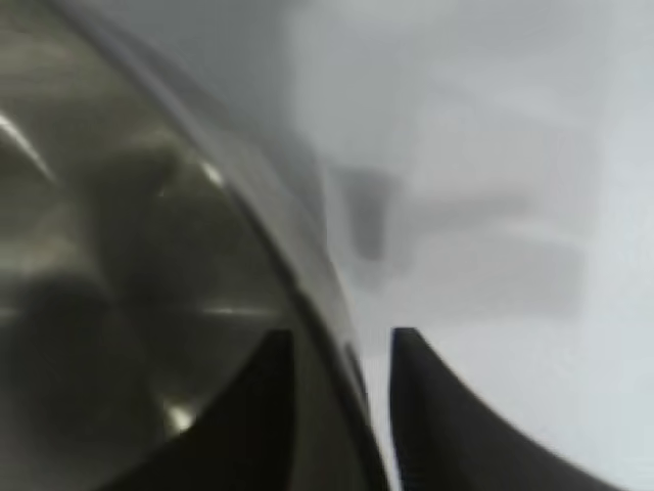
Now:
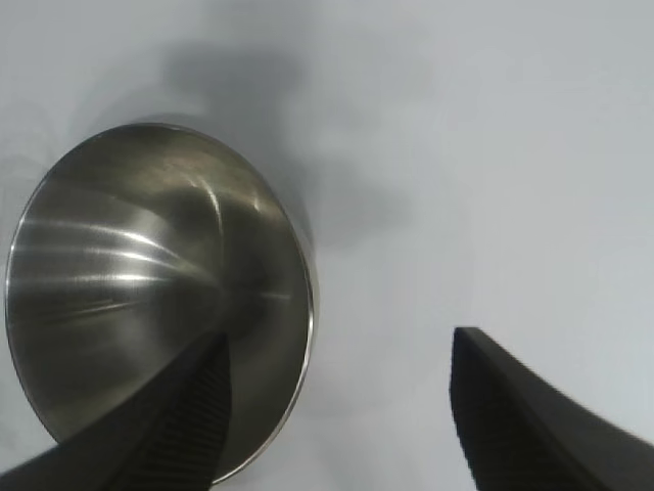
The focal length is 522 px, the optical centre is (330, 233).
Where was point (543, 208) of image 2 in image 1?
out of view
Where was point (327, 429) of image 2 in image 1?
out of view
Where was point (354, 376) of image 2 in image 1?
out of view
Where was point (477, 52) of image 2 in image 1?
out of view
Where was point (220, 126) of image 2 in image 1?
out of view
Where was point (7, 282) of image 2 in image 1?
out of view
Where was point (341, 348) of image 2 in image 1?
out of view
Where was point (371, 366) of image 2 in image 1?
out of view
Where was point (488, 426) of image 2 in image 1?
on the gripper
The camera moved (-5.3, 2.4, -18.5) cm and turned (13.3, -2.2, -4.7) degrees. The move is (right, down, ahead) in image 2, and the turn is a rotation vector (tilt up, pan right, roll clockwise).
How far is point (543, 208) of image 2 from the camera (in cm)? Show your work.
Same point in image 1: out of view, so can't triangulate
Estimated depth ≈ 22.5 cm
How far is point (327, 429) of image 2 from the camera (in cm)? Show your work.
Same point in image 1: out of view, so can't triangulate
Estimated depth ≈ 24.4 cm
